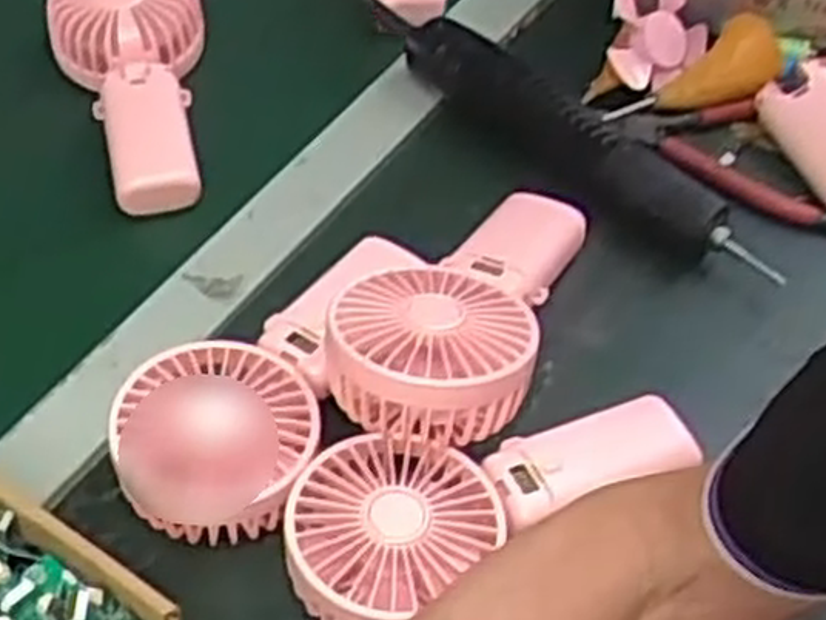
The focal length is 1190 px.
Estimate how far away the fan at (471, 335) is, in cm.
54.8
